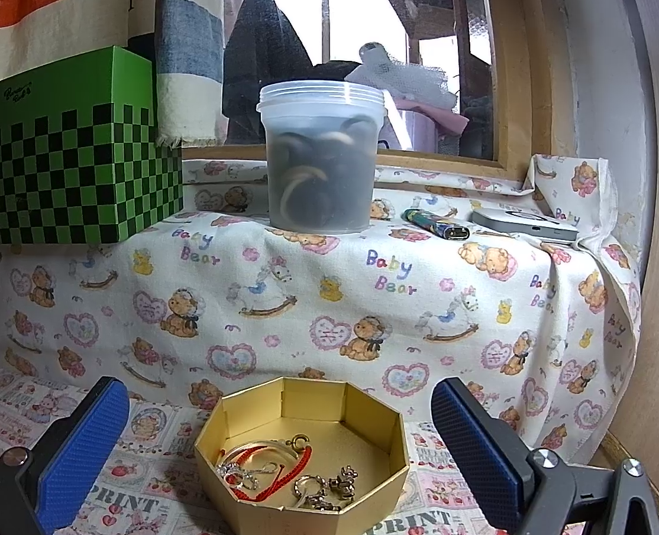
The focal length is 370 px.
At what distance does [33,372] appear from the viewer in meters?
0.252

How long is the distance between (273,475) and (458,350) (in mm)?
157

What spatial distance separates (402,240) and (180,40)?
0.218 meters

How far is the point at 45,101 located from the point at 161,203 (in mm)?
130

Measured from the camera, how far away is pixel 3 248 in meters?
0.219

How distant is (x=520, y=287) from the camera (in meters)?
0.244

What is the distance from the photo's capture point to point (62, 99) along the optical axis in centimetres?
17.1

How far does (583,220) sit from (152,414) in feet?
1.368

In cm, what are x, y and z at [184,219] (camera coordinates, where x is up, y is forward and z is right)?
(4.1, 28.4, -12.0)

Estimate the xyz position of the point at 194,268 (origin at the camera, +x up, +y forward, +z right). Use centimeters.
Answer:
(-0.1, 23.4, -9.1)

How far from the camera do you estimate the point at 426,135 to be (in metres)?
0.426

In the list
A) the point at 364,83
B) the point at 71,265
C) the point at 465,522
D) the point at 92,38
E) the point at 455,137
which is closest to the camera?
the point at 465,522

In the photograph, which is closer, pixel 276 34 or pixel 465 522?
pixel 465 522

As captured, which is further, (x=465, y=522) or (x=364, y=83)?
(x=364, y=83)

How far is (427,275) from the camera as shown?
235 mm

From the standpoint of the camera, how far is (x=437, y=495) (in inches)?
7.49

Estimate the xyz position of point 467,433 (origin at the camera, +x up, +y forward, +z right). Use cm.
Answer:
(-4.3, 8.5, 3.8)

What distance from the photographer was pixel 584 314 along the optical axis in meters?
0.250

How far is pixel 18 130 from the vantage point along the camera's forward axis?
0.565 feet

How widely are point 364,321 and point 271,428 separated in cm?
10.5

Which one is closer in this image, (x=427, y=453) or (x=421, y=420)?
(x=427, y=453)

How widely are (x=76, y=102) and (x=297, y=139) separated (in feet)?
0.498

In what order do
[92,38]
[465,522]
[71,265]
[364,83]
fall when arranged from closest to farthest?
[465,522] → [71,265] → [92,38] → [364,83]
